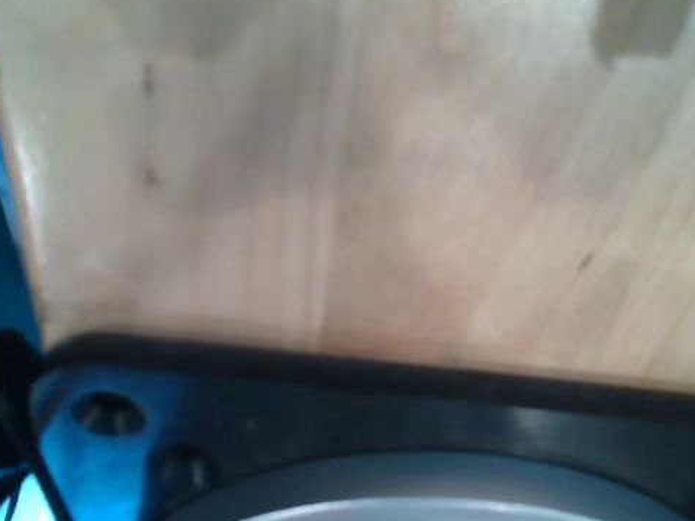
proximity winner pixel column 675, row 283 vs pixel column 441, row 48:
pixel column 441, row 48
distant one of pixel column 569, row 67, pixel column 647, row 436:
pixel column 647, row 436
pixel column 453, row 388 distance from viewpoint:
136 millimetres
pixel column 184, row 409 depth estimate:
139 millimetres
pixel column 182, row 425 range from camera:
142 millimetres
